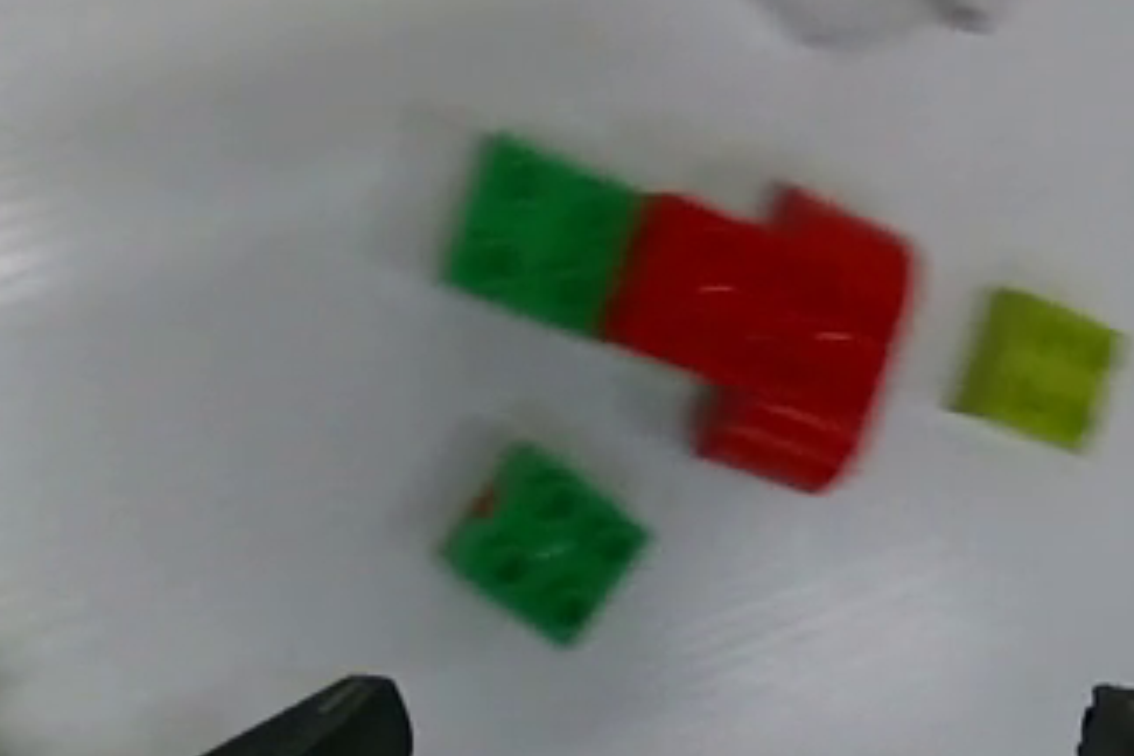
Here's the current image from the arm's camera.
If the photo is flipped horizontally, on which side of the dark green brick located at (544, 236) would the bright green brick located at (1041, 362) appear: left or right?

Left.

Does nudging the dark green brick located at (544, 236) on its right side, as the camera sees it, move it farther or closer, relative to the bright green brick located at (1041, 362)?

Farther.

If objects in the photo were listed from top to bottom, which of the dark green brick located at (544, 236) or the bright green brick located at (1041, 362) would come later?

The bright green brick.

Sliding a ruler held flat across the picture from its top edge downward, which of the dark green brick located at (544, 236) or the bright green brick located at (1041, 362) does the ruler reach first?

The dark green brick.

